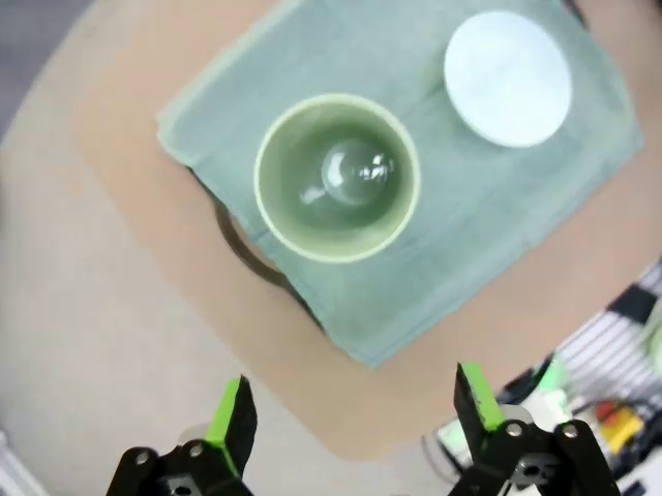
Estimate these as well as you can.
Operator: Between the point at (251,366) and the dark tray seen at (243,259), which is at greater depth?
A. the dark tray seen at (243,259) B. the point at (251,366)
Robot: B
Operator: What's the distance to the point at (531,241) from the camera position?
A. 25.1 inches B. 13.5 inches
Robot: B
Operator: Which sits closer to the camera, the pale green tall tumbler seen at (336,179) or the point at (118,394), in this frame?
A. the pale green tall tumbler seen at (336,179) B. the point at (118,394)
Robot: A
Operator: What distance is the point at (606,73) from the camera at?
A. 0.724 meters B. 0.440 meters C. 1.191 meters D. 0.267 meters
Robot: D
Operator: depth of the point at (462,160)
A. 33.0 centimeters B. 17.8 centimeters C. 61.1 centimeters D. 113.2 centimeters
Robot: A
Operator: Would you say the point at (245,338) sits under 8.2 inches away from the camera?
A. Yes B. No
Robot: B
